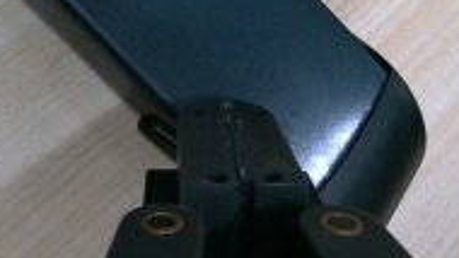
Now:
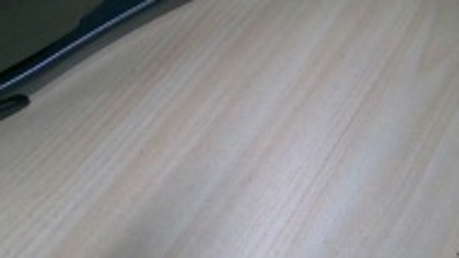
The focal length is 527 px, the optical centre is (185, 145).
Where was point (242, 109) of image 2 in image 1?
[433, 79]
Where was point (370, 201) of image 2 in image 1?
out of view
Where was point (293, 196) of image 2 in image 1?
out of view
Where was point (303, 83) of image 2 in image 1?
out of view
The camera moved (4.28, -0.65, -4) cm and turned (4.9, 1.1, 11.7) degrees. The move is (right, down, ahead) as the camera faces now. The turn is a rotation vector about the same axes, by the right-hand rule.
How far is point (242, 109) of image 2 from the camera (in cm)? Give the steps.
Same point in image 1: (433, 79)
Lens distortion: small
Without the rotation = (433, 79) rotated by (-4.9, -1.1, -11.7) degrees = (405, 78)
Disparity in x = 405 - 242 = 163 px
Pixels from centre = 405 - 185 = 220 px
Depth = (focal length * move right - pixels from centre * move ahead) / disparity = (527 * 4.28 - 220 * (-4)) / 163 = (2255.56 - (-880)) / 163 = 3135.56 / 163 = 19.2 cm
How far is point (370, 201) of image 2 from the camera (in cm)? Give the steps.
Same point in image 1: out of view, so can't triangulate
Depth by eye: about 19.5 cm
